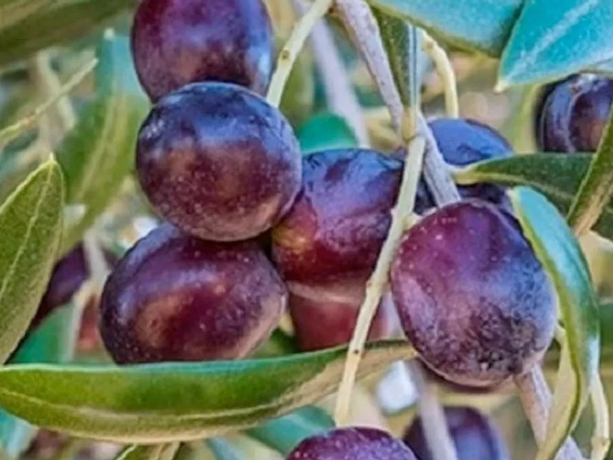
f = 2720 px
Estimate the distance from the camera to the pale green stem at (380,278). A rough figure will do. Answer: Depth: 28 cm.
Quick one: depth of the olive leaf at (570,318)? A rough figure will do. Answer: 26 cm or so.
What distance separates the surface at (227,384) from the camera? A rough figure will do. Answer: The camera is 28 cm from the surface at (227,384).
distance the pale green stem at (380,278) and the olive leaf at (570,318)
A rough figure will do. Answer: About 3 cm apart.
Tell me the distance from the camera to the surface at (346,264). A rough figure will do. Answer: Somewhere near 30 cm.
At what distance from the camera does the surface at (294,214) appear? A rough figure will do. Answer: I'd estimate 30 cm.
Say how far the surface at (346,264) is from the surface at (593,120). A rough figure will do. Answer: Around 4 cm.
